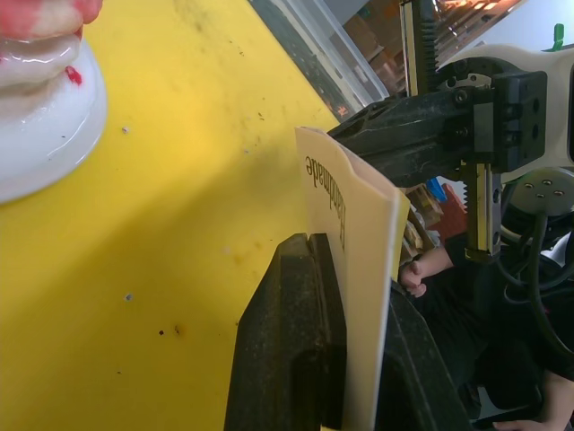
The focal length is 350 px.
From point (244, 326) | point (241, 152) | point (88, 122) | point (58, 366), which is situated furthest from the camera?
point (241, 152)

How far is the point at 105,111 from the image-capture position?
0.127m

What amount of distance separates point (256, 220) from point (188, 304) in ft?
0.210

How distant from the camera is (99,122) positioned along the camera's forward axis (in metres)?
0.123

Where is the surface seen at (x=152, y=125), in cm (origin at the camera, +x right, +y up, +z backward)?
(-6.0, 4.1, -15.4)

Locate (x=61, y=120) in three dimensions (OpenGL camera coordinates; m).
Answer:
(-0.072, 0.031, -0.111)

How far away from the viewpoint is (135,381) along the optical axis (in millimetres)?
97

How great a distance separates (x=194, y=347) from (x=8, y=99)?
0.089m

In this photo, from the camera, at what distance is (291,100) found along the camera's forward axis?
0.971 feet

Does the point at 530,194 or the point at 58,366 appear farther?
the point at 530,194

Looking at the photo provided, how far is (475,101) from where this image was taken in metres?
0.135

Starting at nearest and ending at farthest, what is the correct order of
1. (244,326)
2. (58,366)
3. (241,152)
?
(244,326) < (58,366) < (241,152)

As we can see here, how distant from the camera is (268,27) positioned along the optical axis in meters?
0.343

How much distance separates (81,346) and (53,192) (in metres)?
0.048

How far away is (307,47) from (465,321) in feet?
3.214

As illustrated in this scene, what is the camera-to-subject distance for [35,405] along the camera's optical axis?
0.260ft

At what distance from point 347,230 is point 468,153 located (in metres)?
0.103

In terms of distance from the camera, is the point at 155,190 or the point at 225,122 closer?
the point at 155,190

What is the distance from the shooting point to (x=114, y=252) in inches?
4.39

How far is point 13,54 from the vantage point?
86 mm

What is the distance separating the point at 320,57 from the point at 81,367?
37.3 centimetres

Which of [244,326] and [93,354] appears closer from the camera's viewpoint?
[244,326]

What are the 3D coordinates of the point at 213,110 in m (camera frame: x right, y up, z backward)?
(-0.042, 0.060, -0.198)
